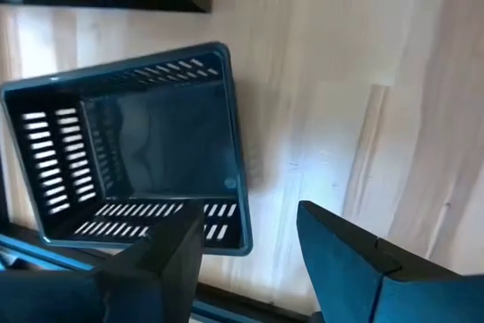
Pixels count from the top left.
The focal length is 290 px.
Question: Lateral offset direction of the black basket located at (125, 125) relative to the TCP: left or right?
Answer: Left

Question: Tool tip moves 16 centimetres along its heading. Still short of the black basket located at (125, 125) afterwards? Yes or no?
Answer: No

